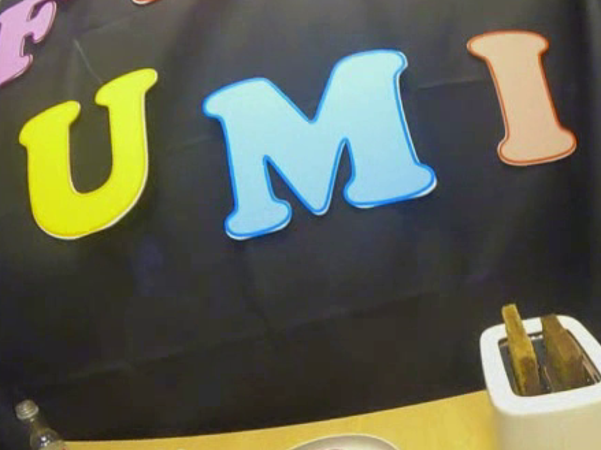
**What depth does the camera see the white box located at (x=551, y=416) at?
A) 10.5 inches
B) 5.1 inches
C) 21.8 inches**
A

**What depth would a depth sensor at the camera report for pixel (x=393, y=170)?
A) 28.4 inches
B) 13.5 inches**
A

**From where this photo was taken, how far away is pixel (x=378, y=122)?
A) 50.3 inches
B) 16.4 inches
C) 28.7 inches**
C

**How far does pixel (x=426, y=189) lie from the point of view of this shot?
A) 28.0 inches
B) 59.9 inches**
A

